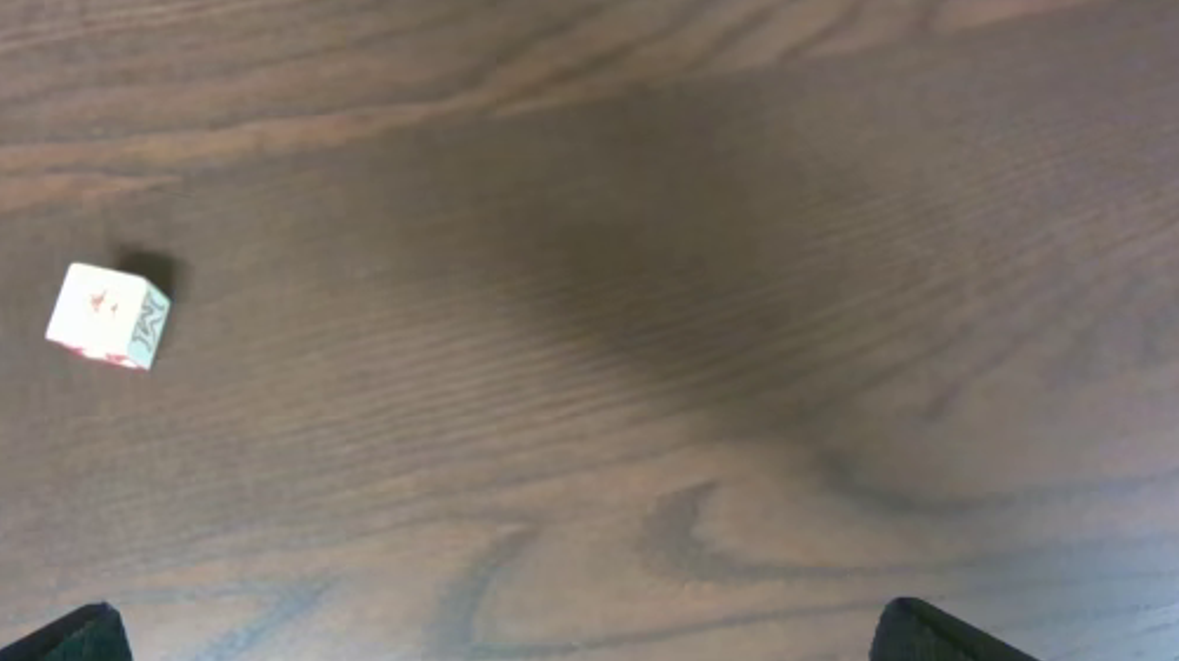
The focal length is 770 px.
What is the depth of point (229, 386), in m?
0.311
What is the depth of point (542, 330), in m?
0.325
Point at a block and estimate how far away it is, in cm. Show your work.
Position in the image: (107, 325)
Endpoints: (95, 359), (124, 274)
Apparent size = sqrt((124 - 95)^2 + (359 - 274)^2) = 90 px
True size ≈ 3.3 cm
Depth = focal length * true size / apparent size = 770 * 3.3 / 90 = 28.2 cm
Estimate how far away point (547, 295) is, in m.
0.328
